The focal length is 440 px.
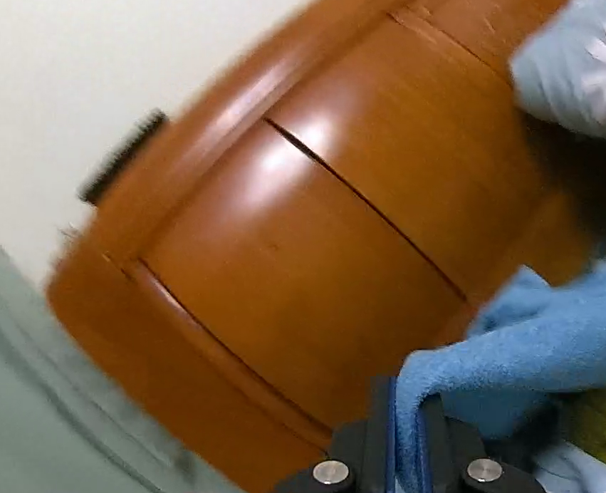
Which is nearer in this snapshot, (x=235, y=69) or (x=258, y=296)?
(x=258, y=296)

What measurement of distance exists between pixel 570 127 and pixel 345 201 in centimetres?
32.4

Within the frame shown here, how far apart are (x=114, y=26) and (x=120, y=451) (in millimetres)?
751

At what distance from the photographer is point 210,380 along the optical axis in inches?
22.37

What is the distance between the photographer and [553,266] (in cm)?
58.2

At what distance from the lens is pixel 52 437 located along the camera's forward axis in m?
0.619

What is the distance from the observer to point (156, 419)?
22.94 inches

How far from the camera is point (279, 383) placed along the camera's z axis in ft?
1.840

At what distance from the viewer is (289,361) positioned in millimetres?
562

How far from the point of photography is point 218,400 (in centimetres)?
57.0

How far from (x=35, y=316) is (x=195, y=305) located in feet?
1.106

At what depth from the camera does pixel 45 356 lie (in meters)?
0.631

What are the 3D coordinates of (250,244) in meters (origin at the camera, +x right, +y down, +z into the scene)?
(-0.071, -0.003, 0.580)

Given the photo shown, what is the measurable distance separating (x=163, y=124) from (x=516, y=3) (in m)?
0.633

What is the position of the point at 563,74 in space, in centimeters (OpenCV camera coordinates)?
(32.1, -23.1, 45.6)

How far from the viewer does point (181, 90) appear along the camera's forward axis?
2.335 feet

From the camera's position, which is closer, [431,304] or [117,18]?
[431,304]

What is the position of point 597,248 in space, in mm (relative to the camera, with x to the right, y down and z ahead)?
(470, -1, 585)

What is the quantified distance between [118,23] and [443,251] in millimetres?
714

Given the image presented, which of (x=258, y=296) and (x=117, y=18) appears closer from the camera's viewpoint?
(x=258, y=296)

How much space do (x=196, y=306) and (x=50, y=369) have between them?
0.324 metres
